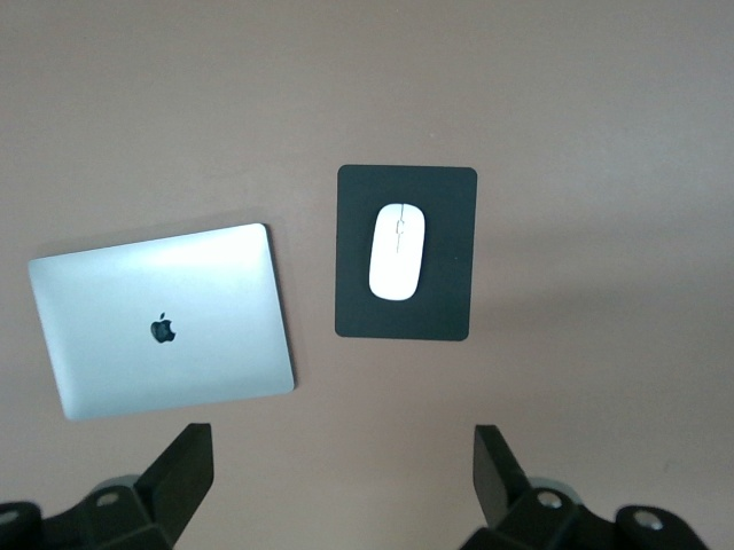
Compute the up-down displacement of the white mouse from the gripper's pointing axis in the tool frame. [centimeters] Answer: Jog 5.6 centimeters up.
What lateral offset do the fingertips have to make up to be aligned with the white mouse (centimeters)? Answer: My estimate is 3.9 centimeters to the right.
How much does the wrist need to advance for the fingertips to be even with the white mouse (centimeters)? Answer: About 35.5 centimeters.
